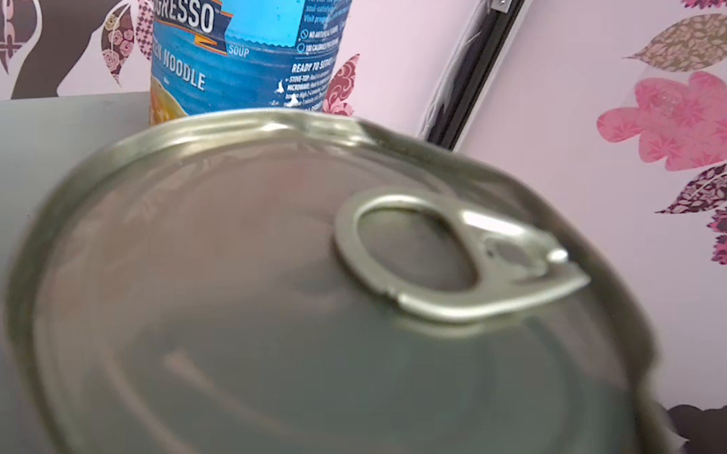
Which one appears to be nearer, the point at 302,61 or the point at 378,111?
the point at 302,61

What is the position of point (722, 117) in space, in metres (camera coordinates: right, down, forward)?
(0.397, -0.120, 0.627)

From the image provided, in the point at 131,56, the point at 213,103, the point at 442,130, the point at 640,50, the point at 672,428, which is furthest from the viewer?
the point at 442,130

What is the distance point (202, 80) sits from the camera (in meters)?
0.174

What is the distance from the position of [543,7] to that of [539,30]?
1.19 inches

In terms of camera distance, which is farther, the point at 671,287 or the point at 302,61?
the point at 671,287

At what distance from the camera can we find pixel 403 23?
672mm

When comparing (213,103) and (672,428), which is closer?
(213,103)

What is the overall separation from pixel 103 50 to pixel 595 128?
0.642 meters

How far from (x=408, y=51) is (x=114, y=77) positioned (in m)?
0.434

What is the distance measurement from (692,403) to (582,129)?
0.359 m

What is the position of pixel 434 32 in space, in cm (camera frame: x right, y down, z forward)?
(9.7, -27.3, 72.2)

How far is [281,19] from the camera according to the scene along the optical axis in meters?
0.165

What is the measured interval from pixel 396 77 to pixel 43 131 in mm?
581

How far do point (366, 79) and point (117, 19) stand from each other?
37.4cm

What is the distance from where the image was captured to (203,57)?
0.169 metres

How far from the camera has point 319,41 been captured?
0.595ft

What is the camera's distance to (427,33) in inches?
28.23

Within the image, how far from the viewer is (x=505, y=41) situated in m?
0.774

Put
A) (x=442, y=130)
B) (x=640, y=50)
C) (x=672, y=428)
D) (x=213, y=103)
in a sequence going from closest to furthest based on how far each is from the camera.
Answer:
(x=213, y=103) < (x=640, y=50) < (x=672, y=428) < (x=442, y=130)

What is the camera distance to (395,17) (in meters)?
0.653

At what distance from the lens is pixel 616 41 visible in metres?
0.680

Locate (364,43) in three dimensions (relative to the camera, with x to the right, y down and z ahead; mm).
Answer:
(-3, -239, 649)
